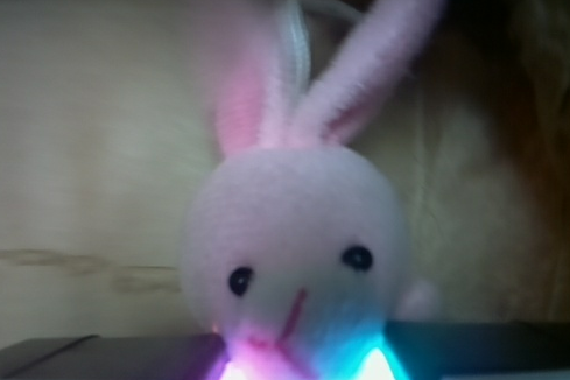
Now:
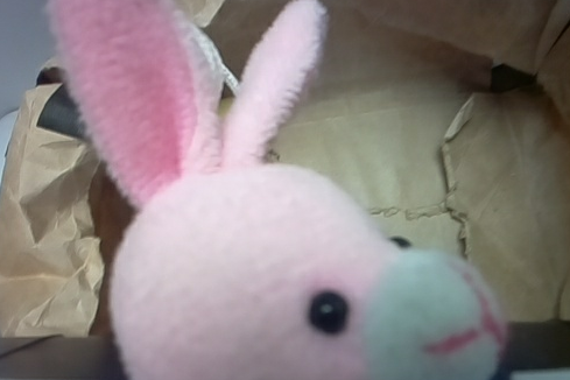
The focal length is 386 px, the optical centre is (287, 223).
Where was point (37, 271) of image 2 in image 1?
out of view
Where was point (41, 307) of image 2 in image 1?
out of view
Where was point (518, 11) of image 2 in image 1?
out of view
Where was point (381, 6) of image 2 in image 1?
out of view
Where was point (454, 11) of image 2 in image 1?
out of view
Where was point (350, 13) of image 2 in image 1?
out of view
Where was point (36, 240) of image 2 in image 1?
out of view
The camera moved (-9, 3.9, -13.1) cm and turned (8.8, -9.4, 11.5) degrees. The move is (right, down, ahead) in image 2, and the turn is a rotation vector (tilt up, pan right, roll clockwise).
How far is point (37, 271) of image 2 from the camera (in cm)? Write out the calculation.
Same point in image 1: out of view, so can't triangulate
Depth ≈ 12.9 cm
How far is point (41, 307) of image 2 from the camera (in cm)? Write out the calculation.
Same point in image 1: out of view, so can't triangulate
Depth ≈ 12.6 cm
